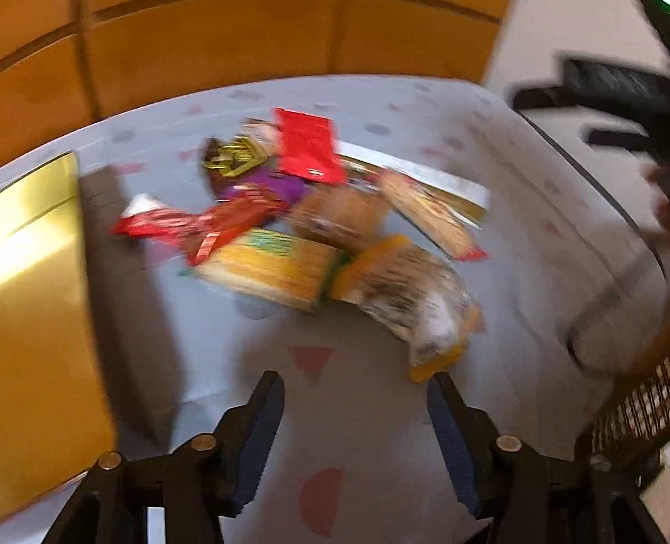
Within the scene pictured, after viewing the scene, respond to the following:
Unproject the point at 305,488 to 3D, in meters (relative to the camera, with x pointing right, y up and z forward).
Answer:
(-0.016, -0.105, 0.137)

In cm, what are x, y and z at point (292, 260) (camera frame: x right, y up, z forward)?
(-2.6, 0.7, 20.3)

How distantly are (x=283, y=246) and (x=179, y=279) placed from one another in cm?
7.5

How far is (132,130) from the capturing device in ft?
1.049

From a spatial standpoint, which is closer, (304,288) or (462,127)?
(304,288)

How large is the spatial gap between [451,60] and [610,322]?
1.832 feet

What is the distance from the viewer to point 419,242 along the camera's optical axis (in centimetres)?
24.8

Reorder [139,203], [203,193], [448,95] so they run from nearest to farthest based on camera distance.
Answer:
[139,203], [203,193], [448,95]

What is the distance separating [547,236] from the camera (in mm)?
281

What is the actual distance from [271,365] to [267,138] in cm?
19.7

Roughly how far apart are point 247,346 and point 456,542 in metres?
0.160

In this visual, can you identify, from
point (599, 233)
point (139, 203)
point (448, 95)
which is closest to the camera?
point (139, 203)

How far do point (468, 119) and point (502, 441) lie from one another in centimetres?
46.7

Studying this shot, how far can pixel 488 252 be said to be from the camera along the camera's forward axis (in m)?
0.252

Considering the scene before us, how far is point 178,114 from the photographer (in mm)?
347

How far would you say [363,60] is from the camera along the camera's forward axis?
1.575ft

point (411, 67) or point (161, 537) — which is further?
point (411, 67)

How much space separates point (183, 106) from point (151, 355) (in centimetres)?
33.6

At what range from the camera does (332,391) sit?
0.562 ft

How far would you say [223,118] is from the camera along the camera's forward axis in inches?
13.46

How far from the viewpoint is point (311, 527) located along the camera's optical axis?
124 mm

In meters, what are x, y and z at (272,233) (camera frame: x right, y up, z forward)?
(-0.041, 0.025, 0.214)

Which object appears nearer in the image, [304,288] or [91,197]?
[304,288]
